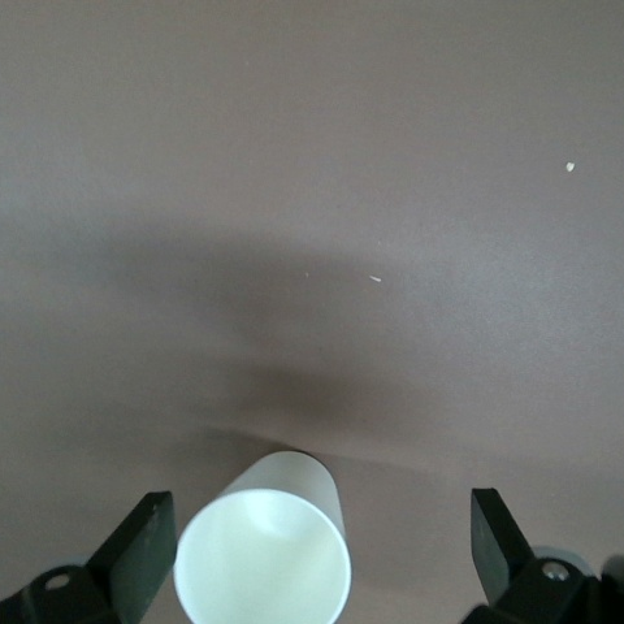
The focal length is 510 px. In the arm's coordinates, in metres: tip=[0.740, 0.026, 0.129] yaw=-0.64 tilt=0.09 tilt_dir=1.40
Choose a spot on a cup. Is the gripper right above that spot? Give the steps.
Cup: at (287, 549)
Where the gripper would land: (343, 409)
Offset right in the picture ≈ -0.032 m
Offset up in the picture ≈ -0.077 m
Picture right, in the arm's axes = (cos(yaw), sin(yaw)) = (cos(-0.64), sin(-0.64)) = (0.802, -0.597)
Picture up, in the arm's axes = (-sin(yaw), cos(yaw)) = (0.597, 0.802)
Move = offset right × picture right + offset up × picture up = -0.032 × (0.802, -0.597) + (-0.077) × (0.597, 0.802) = (-0.072, -0.043) m
Target = tip + move = (0.740, 0.026) + (-0.072, -0.043) = (0.668, -0.017) m
Length of the move = √((-0.072)² + (-0.043)²) = 0.084 m
Lined up (within 0.02 m)? 0.084 ≥ 0.02, so no
